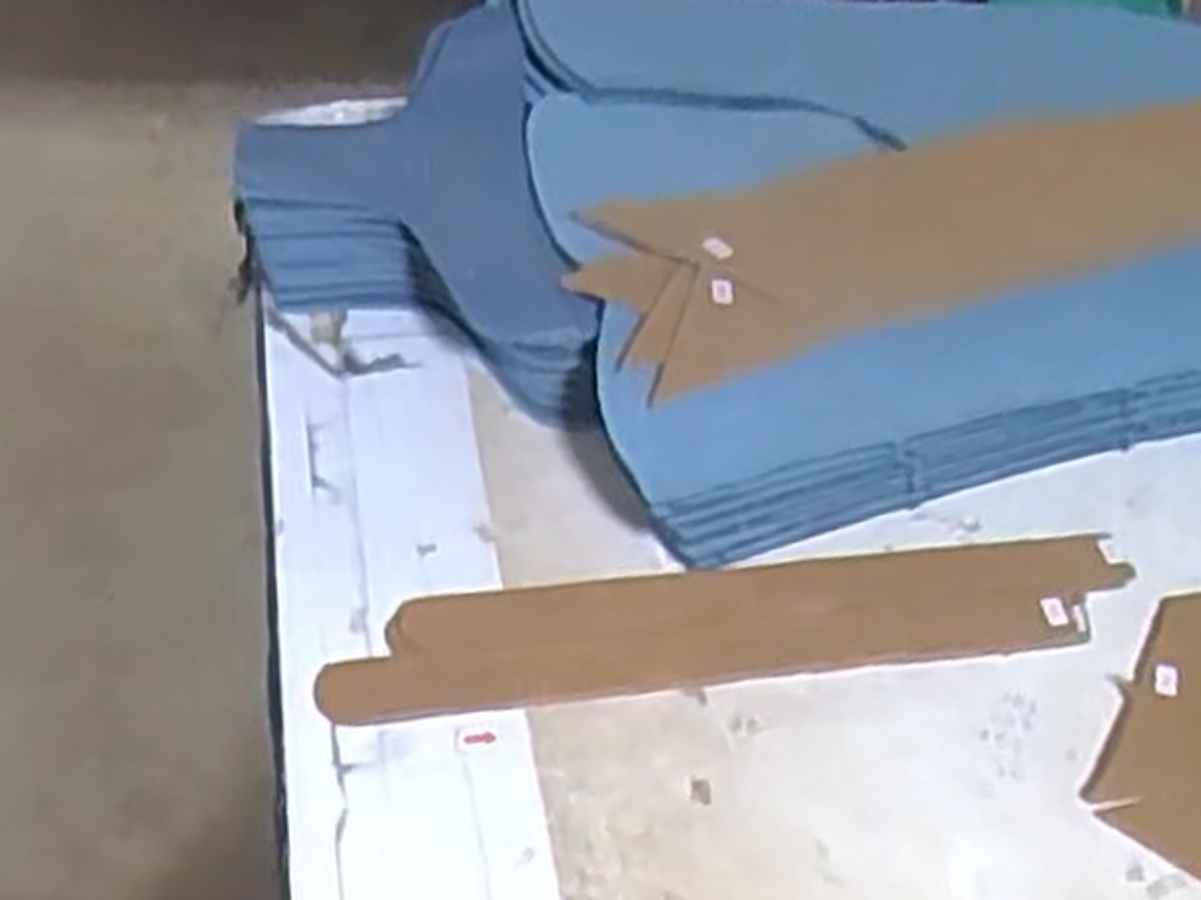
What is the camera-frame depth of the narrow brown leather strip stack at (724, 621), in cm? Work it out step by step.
Edges: (321, 673), (1126, 580)
Real span parallel to the image plane ~ 20.7 cm
Span in pixels = sqrt((1126 - 321)**2 + (673 - 580)**2) = 810 px
Focal length ~ 1520 px
Depth = focal length * real span / span in pixels = 1520 * 20.7 / 810 = 38.8 cm
